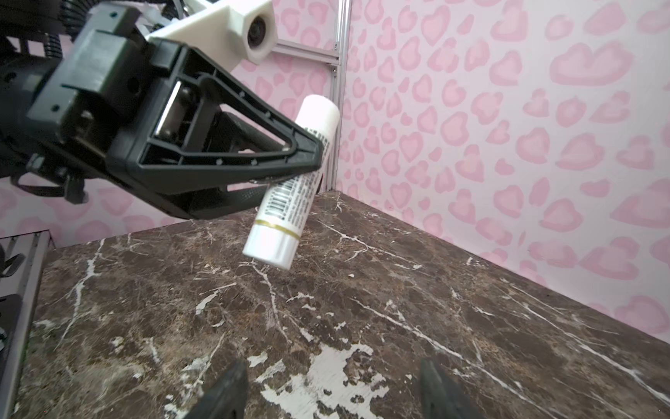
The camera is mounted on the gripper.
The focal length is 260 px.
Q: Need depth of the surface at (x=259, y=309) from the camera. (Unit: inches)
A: 15.1 in
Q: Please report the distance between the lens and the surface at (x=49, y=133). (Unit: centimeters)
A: 9.1 cm
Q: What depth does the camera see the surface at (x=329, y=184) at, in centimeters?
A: 94.9 cm
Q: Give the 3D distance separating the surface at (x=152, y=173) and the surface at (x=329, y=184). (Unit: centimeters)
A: 84.6 cm
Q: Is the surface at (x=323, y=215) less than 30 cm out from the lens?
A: no
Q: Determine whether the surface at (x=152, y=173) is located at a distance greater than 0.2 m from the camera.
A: no
